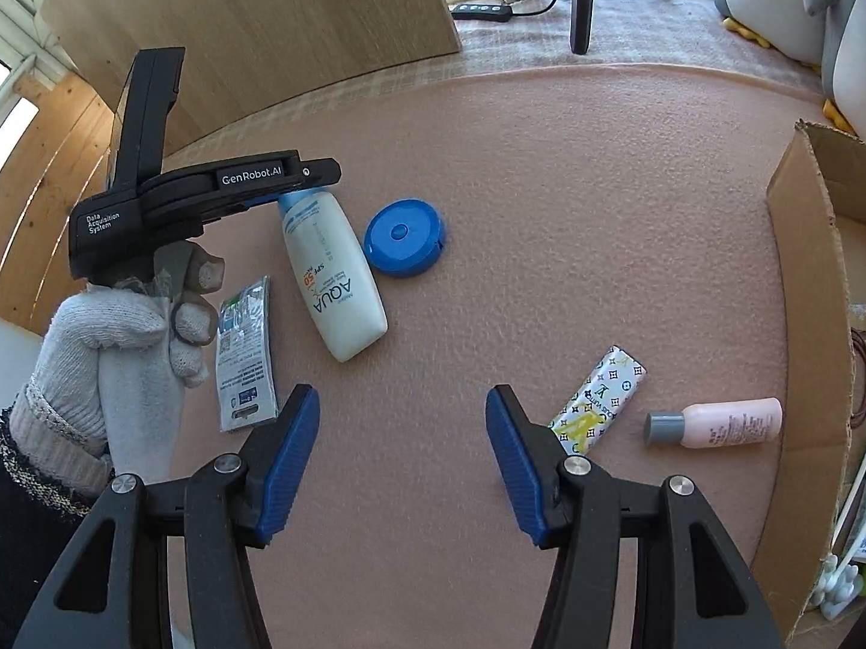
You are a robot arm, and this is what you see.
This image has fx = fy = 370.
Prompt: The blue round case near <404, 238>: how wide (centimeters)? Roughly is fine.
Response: 5cm

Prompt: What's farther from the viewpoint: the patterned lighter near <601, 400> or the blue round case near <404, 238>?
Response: the blue round case

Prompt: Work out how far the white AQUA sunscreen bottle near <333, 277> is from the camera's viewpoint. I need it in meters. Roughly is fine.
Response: 0.21m

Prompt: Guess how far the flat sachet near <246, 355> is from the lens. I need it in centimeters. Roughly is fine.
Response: 24cm

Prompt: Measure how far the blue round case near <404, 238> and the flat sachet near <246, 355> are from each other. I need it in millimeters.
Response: 133mm

